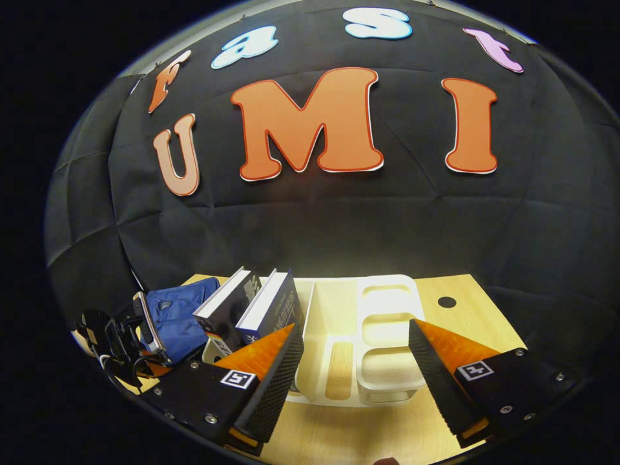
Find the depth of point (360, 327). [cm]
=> 27.2cm
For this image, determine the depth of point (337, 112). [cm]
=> 38.1cm
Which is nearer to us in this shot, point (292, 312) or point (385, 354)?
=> point (385, 354)
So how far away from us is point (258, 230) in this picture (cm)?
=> 61.7cm
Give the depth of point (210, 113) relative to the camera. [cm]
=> 43.2cm
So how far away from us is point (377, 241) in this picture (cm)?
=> 55.5cm
